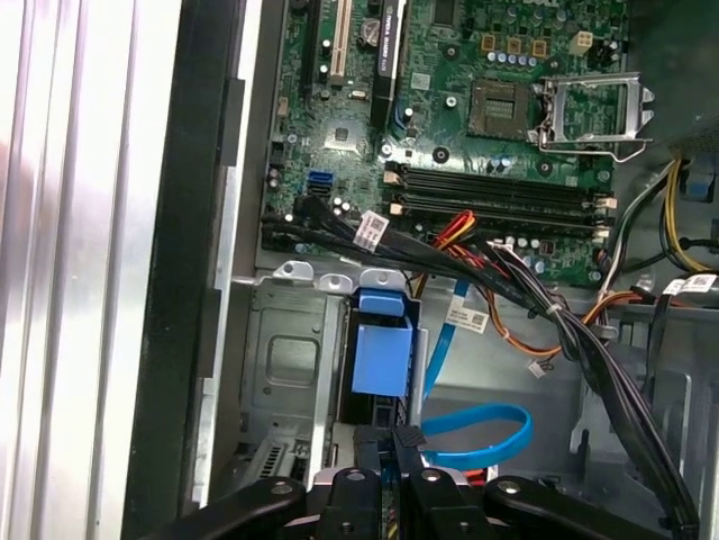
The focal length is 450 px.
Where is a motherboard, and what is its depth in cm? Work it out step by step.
Pixel: (420, 109)
Opposite edges: (277, 103), (610, 144)
Apparent span = sqrt((610 - 277)^2 + (144 - 103)^2) = 336 px
True span ≈ 23.2 cm
Depth = focal length * true span / apparent span = 450 * 23.2 / 336 = 31.1 cm
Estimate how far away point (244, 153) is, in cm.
16.2
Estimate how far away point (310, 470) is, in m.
0.172
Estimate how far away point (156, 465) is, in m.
0.152
